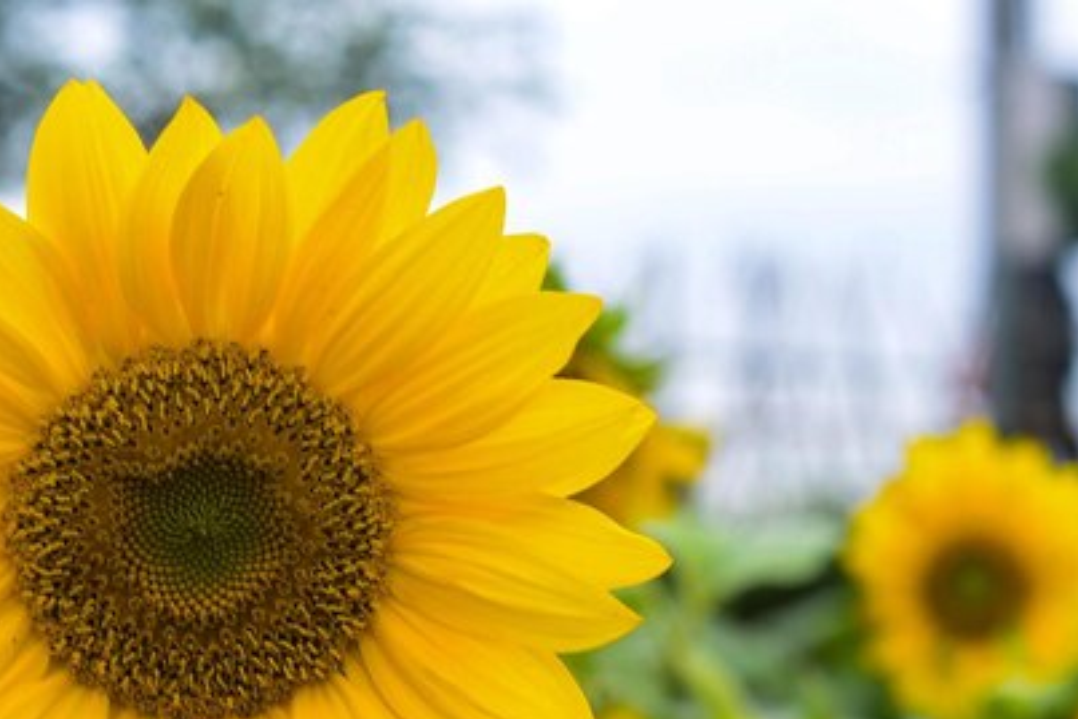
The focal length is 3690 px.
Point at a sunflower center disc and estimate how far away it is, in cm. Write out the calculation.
Location: (199, 533)
Opposite edges: (9, 498), (386, 565)
Span in the image = √((386 - 9)² + (565 - 498)²) = 383 px
Physical span ≈ 6.7 cm
Depth = focal length × physical span / span in the image = 3690 × 6.7 / 383 = 64.6 cm
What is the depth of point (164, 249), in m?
0.61
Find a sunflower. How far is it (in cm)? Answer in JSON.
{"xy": [185, 533], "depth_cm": 64.6}
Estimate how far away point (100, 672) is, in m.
0.64
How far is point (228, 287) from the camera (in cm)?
62.5
